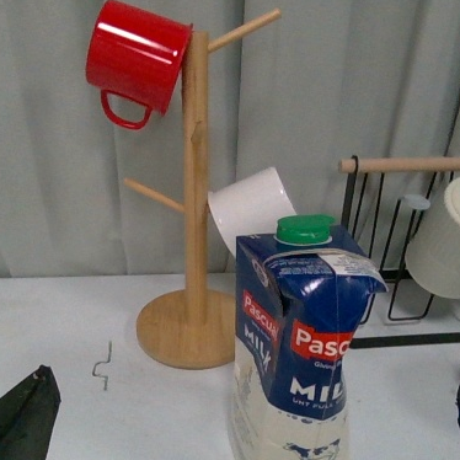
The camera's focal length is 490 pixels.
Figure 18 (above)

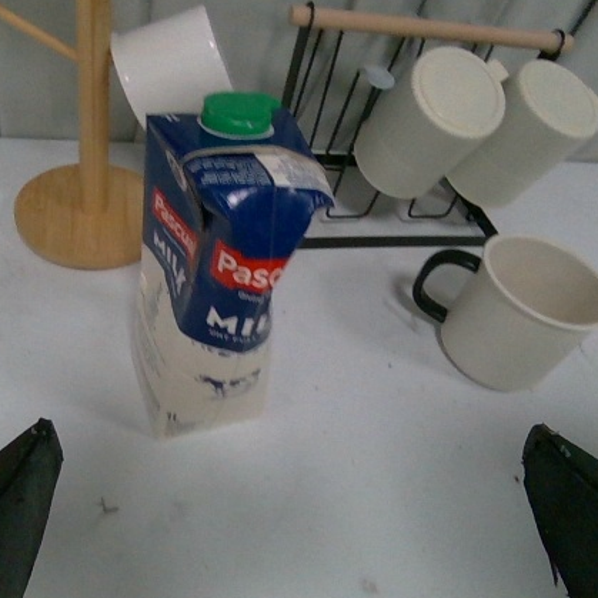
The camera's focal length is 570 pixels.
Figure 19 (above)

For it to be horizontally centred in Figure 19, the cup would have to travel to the left.
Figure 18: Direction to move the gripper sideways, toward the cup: left.
